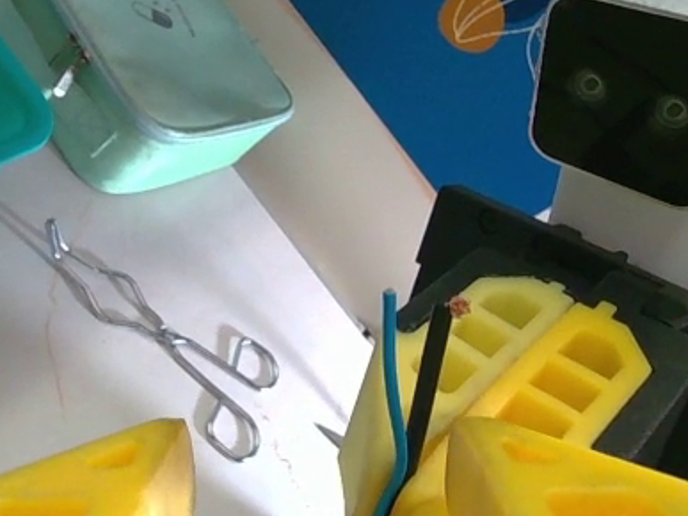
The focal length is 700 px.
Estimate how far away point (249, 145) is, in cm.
67.5
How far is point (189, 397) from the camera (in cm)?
51.4
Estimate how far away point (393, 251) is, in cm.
75.8
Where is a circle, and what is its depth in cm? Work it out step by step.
Pixel: (472, 16)
Edge pixels: (440, 20), (504, 20)
Size in the image = 504 - 440 = 64 px
Physical size ≈ 5.9 cm
Depth = focal length × physical size / size in the image = 700 × 5.9 / 64 = 64.5 cm
